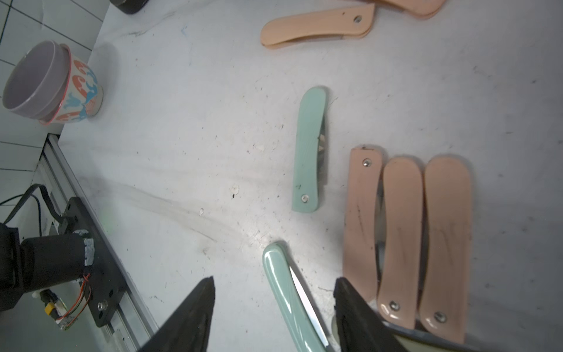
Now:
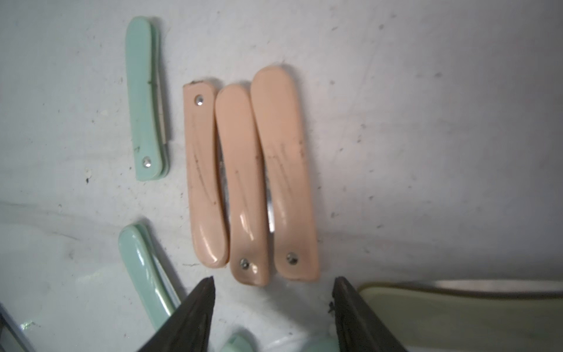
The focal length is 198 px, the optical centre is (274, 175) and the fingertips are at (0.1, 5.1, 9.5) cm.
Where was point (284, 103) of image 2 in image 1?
[462, 189]
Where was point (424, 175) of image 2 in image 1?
out of view
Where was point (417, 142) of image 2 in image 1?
out of view
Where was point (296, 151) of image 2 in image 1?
[465, 233]
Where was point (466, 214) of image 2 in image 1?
out of view
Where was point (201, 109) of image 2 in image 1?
[367, 169]
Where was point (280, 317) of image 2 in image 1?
out of view
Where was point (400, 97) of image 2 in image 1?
out of view
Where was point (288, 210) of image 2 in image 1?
[445, 277]
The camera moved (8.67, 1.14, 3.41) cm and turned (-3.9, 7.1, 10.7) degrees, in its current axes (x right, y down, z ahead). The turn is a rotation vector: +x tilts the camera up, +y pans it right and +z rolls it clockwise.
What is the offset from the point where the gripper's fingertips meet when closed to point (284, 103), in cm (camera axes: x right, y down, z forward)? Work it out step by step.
In image 1: (462, 189)
Lens distortion: small
Without the rotation = (462, 189) rotated by (3.9, -7.1, -10.7) degrees = (419, 145)
Disparity in x = 419 - 284 = 135 px
Pixels from centre = 419 - 274 = 145 px
Depth = (focal length * move right - pixels from centre * move ahead) / disparity = (198 * 8.67 - 145 * 3.41) / 135 = (1716.66 - 494.45) / 135 = 1222.21 / 135 = 9.1 cm
Right of the camera ≈ 0.5 cm
Down from the camera ≈ -3.1 cm
From the fingertips = (right, down, depth) - fingertips = (0.5, -3.1, 9.1) - (0.1, 5.1, 9.5) = (0.4, -8.2, -0.4) cm
Between the fingers? no
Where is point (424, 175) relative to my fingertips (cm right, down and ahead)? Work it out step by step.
In image 1: out of view, so can't triangulate
Depth ≈ 8.4 cm
Right of the camera = (x - centre x) * depth / focal length = (424 - 274) * 8.4 / 198 = 6.4 cm
Down from the camera = (y - centre y) * depth / focal length = (175 - 175) * 8.4 / 198 = 0.0 cm
From the fingertips = (right, down, depth) - fingertips = (6.4, 0.0, 8.4) - (0.1, 5.1, 9.5) = (6.3, -5.1, -1.1) cm
Between the fingers? no
